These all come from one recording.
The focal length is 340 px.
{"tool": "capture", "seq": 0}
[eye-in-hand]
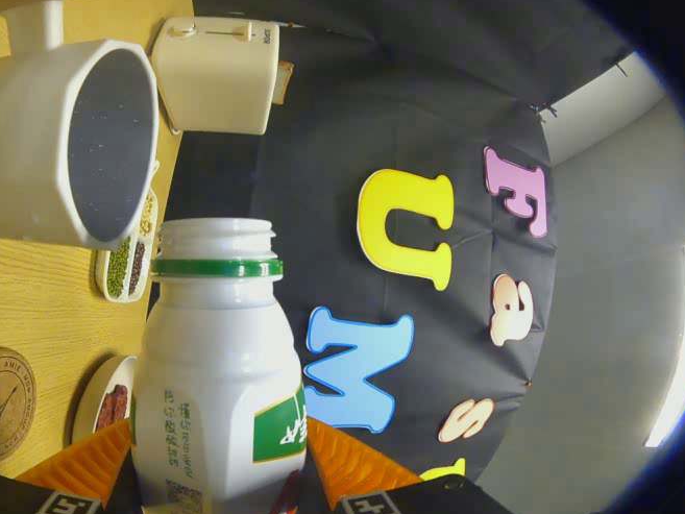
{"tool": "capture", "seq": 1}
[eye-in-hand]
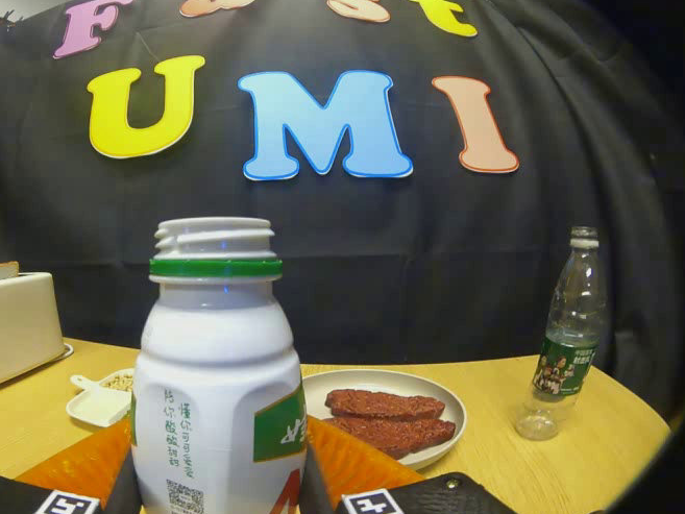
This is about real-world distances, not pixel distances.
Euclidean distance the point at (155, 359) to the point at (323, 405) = 30.2 centimetres
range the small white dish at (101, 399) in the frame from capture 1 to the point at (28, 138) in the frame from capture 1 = 76.3 centimetres
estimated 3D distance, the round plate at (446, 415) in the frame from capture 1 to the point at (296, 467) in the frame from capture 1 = 27.3 centimetres
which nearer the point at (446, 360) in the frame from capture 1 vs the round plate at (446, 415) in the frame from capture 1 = the round plate at (446, 415) in the frame from capture 1
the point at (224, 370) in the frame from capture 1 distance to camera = 7.6 centimetres
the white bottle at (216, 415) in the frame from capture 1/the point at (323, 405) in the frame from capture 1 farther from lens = the point at (323, 405) in the frame from capture 1
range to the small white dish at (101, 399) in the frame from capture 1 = 26.4 centimetres
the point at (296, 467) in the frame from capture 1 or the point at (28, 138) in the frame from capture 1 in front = the point at (296, 467) in the frame from capture 1
